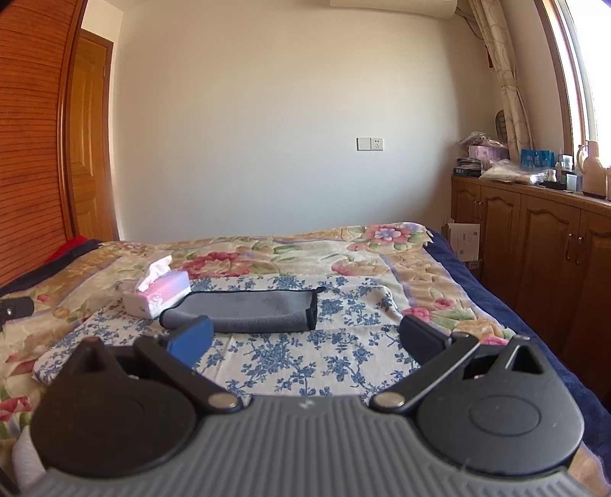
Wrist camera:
1. Pixel (299, 217) — depth?
(1) 119cm (2) 182cm
(2) 182cm
2. Give the depth of pixel (468, 223) relative to the camera.
(1) 87cm (2) 151cm
(2) 151cm
3. Depth to pixel (196, 159), please.
(1) 87cm (2) 172cm
(2) 172cm
4. how about pixel (91, 151), is it farther than 300cm from the camera
(1) No (2) Yes
(1) No
5. which is deeper pixel (180, 136) or pixel (333, 388)
(1) pixel (333, 388) (2) pixel (180, 136)
(2) pixel (180, 136)
6. Find the distance between pixel (91, 151) and pixel (180, 136).
(1) 120cm (2) 368cm (3) 69cm (4) 210cm
(3) 69cm
7. What's the z-distance of pixel (246, 379) from the camera?
(1) 34cm (2) 60cm (3) 182cm (4) 104cm
(1) 34cm
